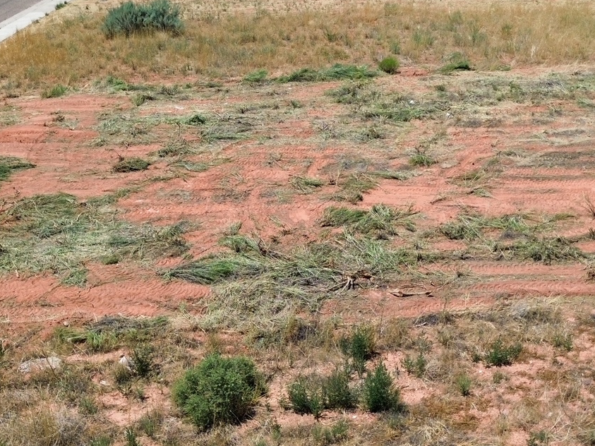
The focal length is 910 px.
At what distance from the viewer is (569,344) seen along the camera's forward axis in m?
12.2

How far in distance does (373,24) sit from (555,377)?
24288mm

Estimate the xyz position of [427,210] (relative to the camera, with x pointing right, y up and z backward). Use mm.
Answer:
(2434, 231, -16816)

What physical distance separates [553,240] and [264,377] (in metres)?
6.19

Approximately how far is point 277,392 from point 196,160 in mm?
9332

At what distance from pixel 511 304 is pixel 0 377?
723 centimetres

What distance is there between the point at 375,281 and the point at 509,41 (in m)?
18.0

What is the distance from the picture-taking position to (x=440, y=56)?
28790mm

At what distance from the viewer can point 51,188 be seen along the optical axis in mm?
18964

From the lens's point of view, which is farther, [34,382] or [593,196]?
[593,196]

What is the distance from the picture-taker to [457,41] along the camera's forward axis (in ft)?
99.2

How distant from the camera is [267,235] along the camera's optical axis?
16203 mm

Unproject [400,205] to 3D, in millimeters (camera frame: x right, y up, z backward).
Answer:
(1955, 326, -17041)

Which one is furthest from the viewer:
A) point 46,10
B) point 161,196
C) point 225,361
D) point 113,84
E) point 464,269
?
point 46,10

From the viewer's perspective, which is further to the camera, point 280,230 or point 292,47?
point 292,47

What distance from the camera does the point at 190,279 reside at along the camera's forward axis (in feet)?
48.7

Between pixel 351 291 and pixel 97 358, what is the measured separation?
393 centimetres

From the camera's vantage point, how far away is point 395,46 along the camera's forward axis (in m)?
29.9

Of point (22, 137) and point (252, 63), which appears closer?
point (22, 137)

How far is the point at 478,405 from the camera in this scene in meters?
11.1

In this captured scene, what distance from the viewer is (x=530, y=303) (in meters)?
13.5

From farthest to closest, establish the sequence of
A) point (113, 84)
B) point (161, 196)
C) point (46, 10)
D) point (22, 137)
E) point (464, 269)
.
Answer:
1. point (46, 10)
2. point (113, 84)
3. point (22, 137)
4. point (161, 196)
5. point (464, 269)

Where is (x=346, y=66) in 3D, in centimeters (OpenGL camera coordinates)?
(150, 472, -2756)
